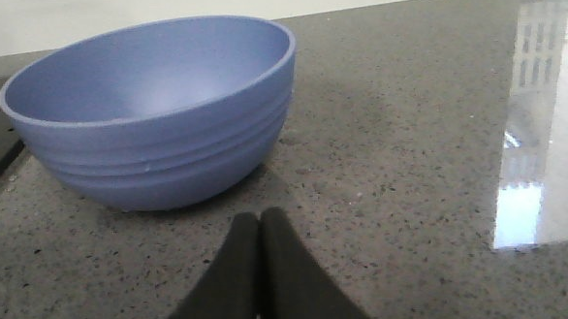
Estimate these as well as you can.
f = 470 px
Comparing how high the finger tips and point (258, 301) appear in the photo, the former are higher.
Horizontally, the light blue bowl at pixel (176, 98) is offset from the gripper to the left.
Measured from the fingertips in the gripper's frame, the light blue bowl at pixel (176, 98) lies 5.5 cm to the left, 3.0 cm down and 20.6 cm forward.
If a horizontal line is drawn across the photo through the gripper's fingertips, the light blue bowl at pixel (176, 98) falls above it.
